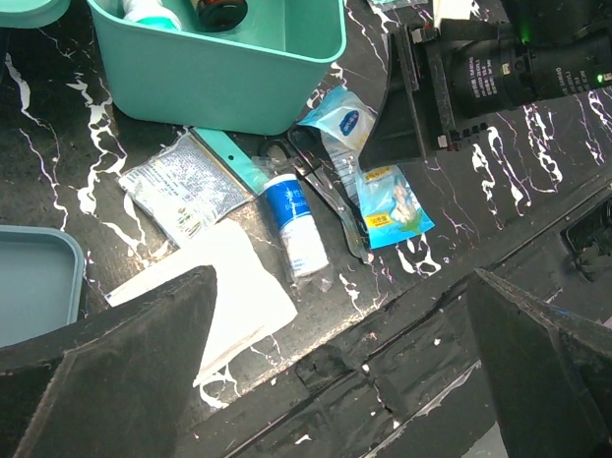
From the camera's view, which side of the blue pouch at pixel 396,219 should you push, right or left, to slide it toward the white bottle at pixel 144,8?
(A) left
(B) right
B
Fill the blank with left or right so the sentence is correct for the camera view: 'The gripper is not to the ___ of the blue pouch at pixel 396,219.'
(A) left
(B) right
B
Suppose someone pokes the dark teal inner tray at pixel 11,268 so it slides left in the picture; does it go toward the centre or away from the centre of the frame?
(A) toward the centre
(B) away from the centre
B
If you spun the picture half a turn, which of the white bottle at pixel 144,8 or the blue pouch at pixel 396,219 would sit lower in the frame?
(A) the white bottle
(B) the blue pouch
A
